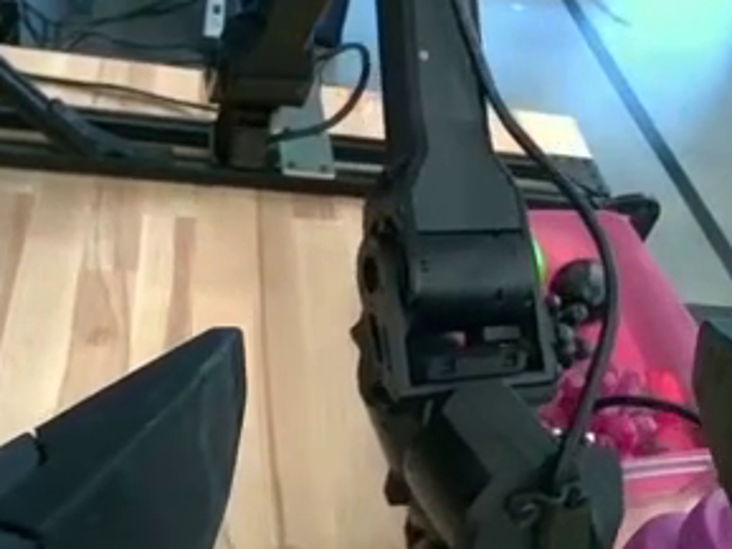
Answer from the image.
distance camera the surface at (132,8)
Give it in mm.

2447 millimetres

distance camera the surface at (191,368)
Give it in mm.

91 millimetres

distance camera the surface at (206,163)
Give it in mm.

758 millimetres

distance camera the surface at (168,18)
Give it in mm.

2443 millimetres

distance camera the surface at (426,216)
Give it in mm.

347 millimetres

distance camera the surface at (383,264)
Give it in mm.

355 millimetres

